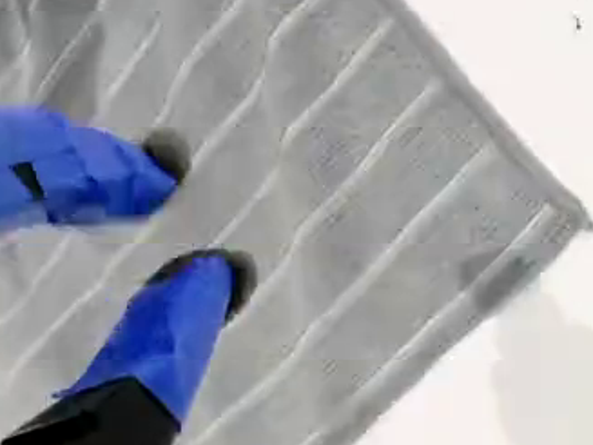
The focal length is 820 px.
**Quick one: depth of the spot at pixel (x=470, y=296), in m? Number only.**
0.242

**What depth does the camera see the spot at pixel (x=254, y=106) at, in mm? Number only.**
283

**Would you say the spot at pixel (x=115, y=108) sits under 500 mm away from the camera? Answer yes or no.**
yes

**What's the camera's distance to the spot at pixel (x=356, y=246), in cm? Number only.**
26.2

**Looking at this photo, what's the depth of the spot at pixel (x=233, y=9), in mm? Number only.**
289

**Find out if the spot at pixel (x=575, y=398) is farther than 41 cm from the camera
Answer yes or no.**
no

